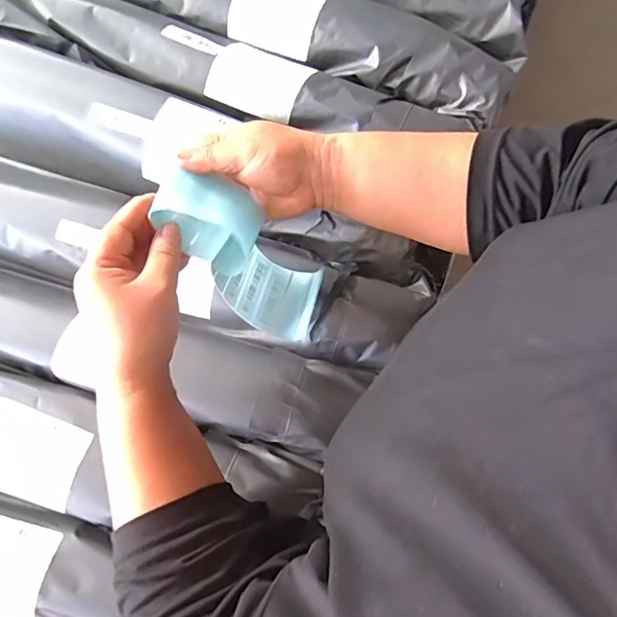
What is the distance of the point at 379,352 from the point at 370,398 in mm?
126

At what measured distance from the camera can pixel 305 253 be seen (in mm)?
536

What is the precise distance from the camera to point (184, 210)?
1.134 feet

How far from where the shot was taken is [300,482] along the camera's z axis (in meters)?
0.453

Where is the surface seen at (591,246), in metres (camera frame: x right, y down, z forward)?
(0.151, -0.033, 0.257)

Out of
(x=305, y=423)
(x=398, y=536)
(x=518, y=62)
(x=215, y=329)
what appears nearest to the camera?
(x=398, y=536)

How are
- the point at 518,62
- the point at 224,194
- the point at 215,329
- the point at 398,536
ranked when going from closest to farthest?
the point at 398,536, the point at 224,194, the point at 215,329, the point at 518,62

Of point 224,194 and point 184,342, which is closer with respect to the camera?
point 224,194

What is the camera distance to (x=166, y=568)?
1.026 feet

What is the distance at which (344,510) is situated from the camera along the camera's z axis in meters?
0.275

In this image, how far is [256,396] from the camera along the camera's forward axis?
46.3 centimetres

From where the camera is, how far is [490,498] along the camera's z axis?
0.211 meters

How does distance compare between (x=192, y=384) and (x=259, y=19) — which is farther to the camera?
(x=259, y=19)

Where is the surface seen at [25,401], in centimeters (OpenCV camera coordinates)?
(-27.4, 9.0, 46.7)

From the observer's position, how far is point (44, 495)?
0.459 meters

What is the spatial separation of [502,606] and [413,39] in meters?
0.564

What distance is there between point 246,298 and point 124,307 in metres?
0.137

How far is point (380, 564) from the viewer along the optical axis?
0.735ft

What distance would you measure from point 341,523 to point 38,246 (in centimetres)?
43.2

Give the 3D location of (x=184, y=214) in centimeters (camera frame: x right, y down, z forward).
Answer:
(-8.9, -6.8, 34.6)

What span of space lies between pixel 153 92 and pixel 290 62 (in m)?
0.162

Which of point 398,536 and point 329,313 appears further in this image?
point 329,313

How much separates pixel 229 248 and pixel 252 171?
0.206ft
